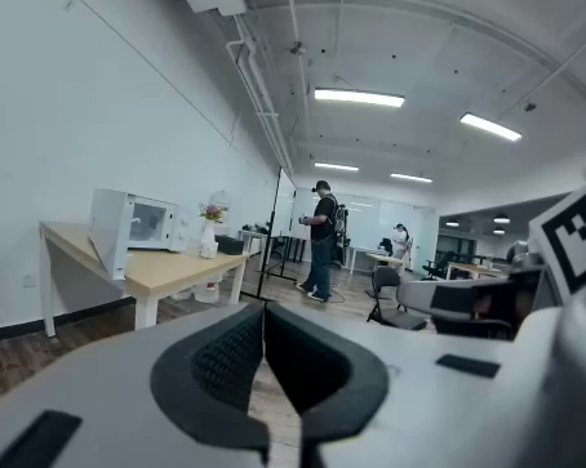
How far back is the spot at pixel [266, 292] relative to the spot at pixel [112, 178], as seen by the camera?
1.85 m
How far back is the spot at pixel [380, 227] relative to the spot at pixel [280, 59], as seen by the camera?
3.38 m
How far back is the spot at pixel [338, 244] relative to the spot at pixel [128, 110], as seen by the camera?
2.21 m
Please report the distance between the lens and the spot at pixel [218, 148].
2.48 m
